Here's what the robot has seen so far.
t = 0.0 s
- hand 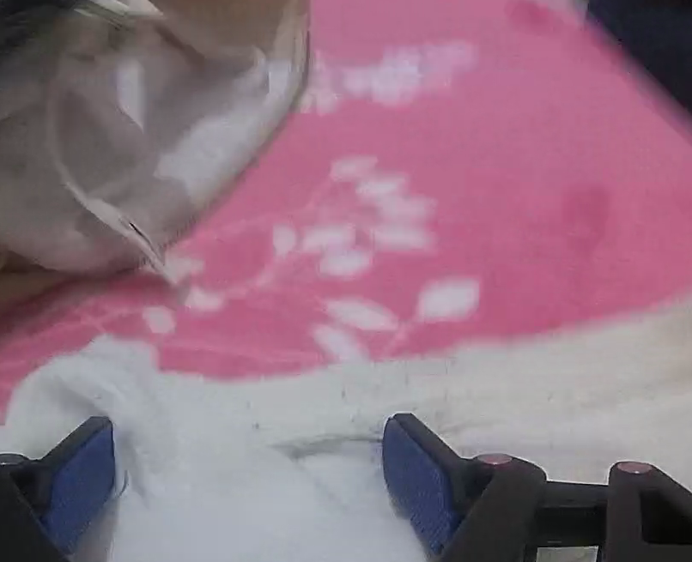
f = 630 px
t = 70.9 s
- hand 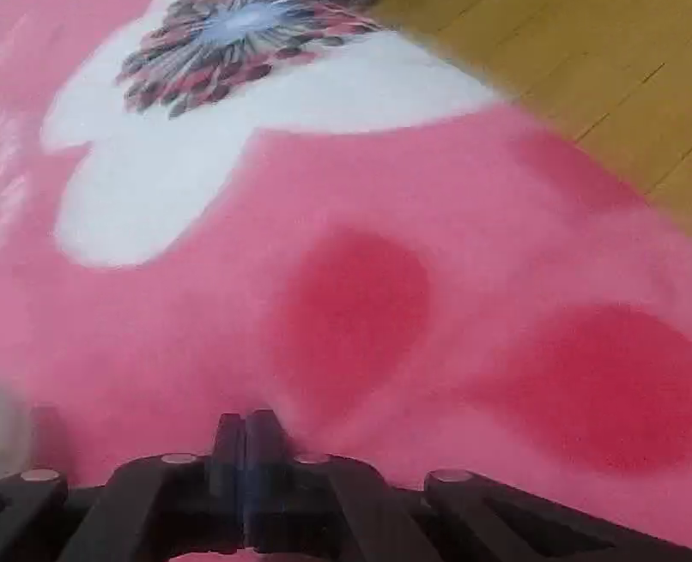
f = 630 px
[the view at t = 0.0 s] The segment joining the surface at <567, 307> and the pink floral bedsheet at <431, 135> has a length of 10.7 centimetres.
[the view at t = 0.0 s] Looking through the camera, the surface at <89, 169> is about 19.7 centimetres away.
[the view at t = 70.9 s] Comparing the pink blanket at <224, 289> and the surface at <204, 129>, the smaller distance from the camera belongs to the pink blanket at <224, 289>.
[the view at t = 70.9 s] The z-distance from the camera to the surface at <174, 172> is 22.3 centimetres.
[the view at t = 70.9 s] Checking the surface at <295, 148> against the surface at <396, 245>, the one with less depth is the surface at <396, 245>.
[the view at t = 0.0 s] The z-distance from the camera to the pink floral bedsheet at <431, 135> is 26.8 centimetres.
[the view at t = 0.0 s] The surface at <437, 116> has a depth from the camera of 28.3 centimetres.
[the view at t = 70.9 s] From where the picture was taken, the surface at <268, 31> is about 25.4 centimetres away.
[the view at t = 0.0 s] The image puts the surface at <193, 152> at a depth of 24.0 centimetres.
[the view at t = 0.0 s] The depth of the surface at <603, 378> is 15.2 centimetres.
